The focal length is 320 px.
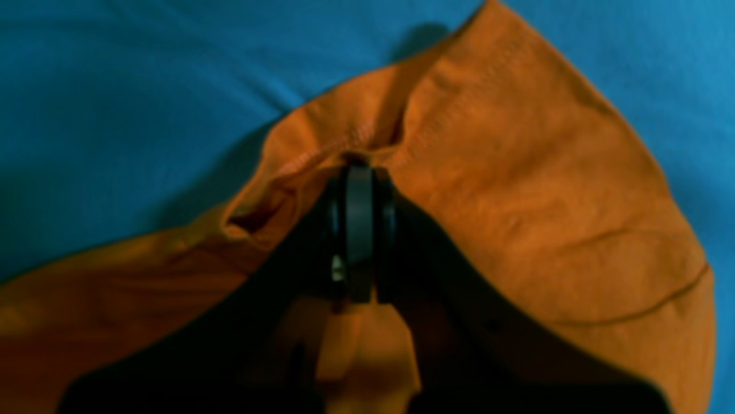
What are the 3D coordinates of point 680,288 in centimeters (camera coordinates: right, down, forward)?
(12.2, 3.2, 12.1)

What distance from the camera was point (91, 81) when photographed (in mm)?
102

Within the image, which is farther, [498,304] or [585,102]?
[585,102]

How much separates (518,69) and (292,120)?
0.081 meters

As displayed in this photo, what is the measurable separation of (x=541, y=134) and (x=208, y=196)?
12.1cm

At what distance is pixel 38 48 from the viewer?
3.93 inches

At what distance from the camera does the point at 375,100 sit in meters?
0.110

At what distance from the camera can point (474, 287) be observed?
0.213ft

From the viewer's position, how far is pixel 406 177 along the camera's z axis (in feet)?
0.370

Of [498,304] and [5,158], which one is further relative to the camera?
[5,158]

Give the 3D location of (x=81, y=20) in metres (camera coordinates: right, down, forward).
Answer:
(-0.094, -0.061, 0.101)

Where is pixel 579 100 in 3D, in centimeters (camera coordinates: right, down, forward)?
(7.6, -3.8, 11.2)

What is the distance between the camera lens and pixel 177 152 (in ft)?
0.354

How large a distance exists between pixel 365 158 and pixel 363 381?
0.260ft

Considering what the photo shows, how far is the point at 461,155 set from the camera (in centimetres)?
11.3

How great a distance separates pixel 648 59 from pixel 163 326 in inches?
7.80

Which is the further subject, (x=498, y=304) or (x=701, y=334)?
(x=701, y=334)

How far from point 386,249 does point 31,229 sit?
119mm

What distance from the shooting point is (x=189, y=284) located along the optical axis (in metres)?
0.104

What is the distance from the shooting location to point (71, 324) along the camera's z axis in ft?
0.358

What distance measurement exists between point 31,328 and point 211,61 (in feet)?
0.367
